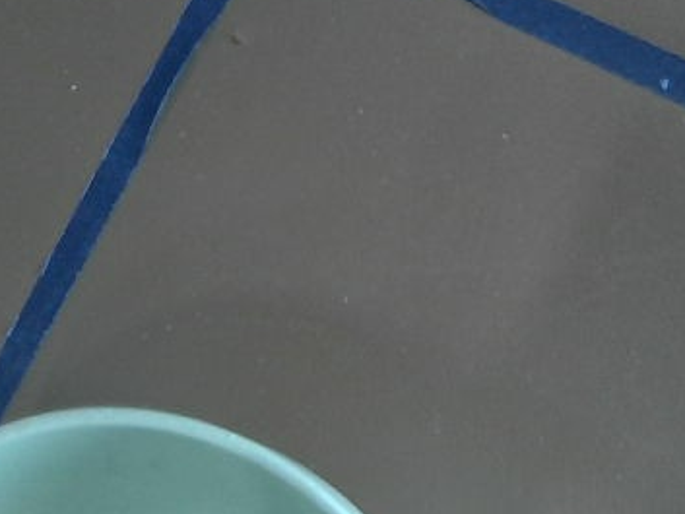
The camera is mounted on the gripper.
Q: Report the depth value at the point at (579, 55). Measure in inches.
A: Roughly 8.2 inches
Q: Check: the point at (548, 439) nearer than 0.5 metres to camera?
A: Yes
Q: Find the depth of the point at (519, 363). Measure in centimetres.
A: Roughly 20.3 centimetres
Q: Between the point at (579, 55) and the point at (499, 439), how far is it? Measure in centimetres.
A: Roughly 9.2 centimetres
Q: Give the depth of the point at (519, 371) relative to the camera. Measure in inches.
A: Roughly 8.0 inches
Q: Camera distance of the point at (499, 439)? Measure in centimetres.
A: Roughly 20.1 centimetres
